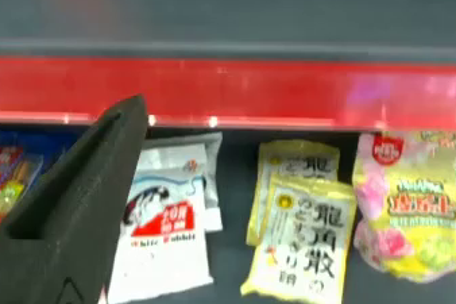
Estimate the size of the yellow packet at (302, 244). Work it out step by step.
Physical span: about 17.9 cm
Opposite edges: (290, 301), (316, 180)
Span in pixels = sqrt((316 - 290)^2 + (301 - 180)^2) = 124 px
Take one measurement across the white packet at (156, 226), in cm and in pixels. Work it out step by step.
Physical span: about 21.0 cm
Opposite edges: (152, 149), (160, 295)
Span in pixels = sqrt((160 - 152)^2 + (295 - 149)^2) = 146 px
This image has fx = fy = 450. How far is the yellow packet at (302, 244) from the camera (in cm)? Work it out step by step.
Depth = focal length * physical span / span in pixels = 450 * 17.9 / 124 = 65.0 cm
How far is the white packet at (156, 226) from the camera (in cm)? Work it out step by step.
Depth = focal length * physical span / span in pixels = 450 * 21.0 / 146 = 64.7 cm
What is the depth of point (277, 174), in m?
0.688
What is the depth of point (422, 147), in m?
0.516
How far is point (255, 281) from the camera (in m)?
0.584
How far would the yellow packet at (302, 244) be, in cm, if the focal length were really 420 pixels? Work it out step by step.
Depth = focal length * physical span / span in pixels = 420 * 17.9 / 124 = 60.6 cm
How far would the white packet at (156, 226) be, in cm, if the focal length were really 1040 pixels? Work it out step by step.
Depth = focal length * physical span / span in pixels = 1040 * 21.0 / 146 = 149.6 cm
